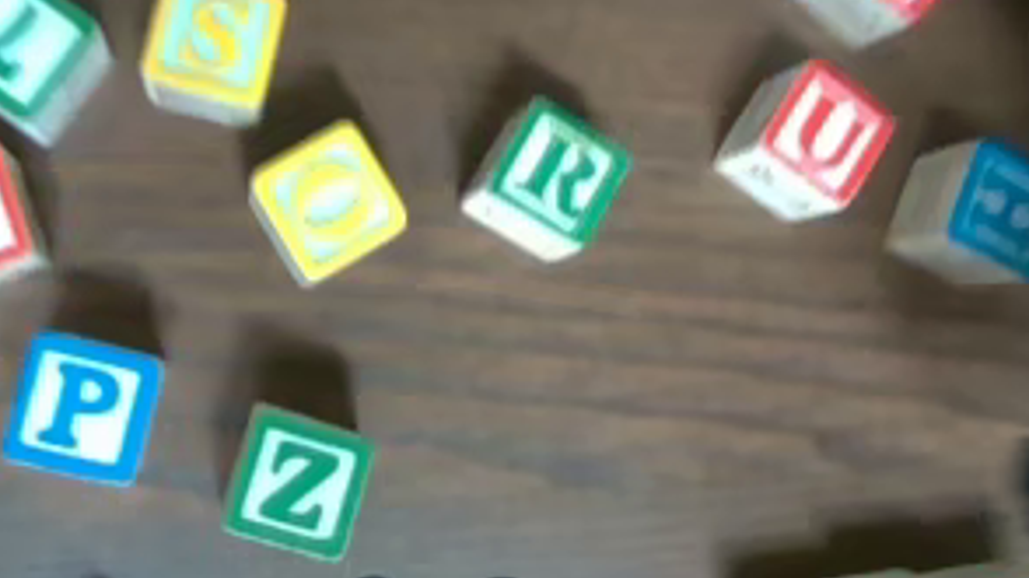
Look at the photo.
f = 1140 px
Q1. What's the distance to the blue block at 85,404 from the camera position (meters)?
A1. 0.264 m

Q2. Would a 0.07 m slot accommodate the yellow block at 327,204 widthwise?
A2. yes

Q3. Exceeds 0.02 m in width: the blue block at 85,404?
A3. yes

Q4. How wide is the green block at 302,467, for grasping purposes (meters)?
A4. 0.029 m

